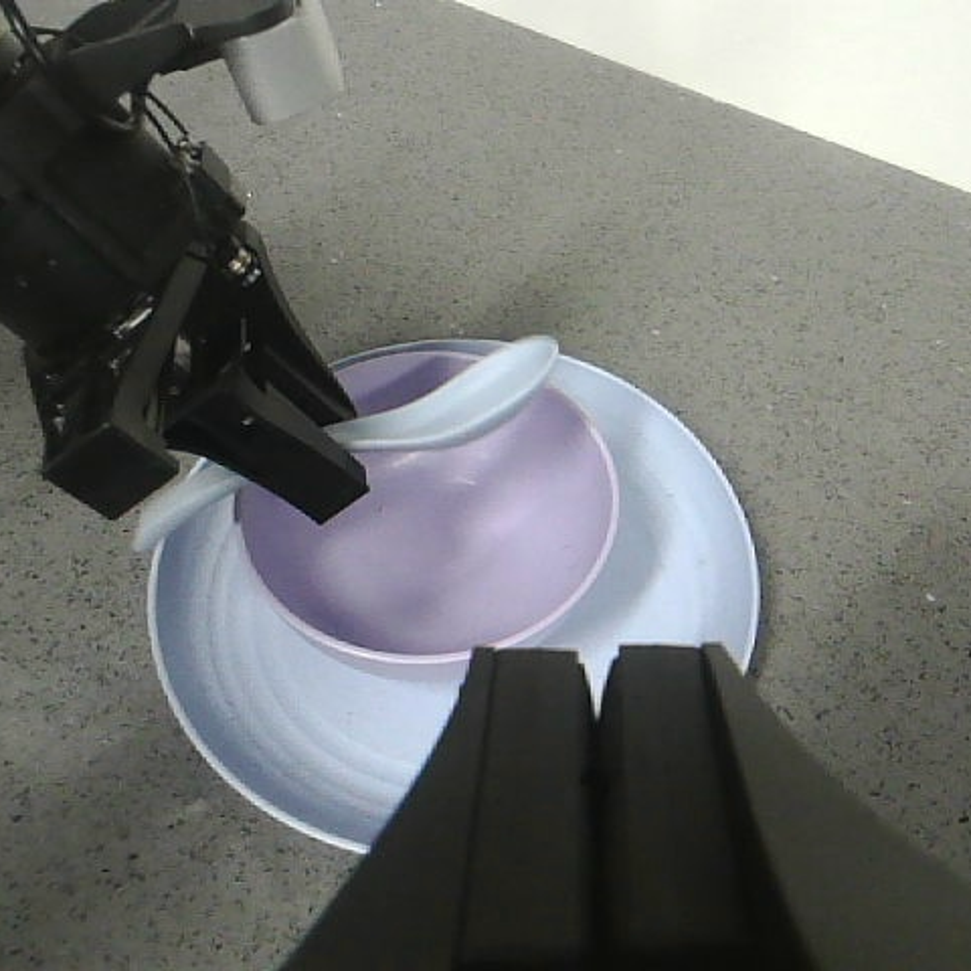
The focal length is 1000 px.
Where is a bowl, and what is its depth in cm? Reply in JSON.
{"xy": [468, 547], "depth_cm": 40.2}
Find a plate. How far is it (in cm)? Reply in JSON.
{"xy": [320, 739], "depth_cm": 35.0}
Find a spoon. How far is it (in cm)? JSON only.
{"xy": [478, 399], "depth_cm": 34.3}
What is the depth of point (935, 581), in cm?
43.0
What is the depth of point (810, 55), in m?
0.603
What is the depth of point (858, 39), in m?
0.584
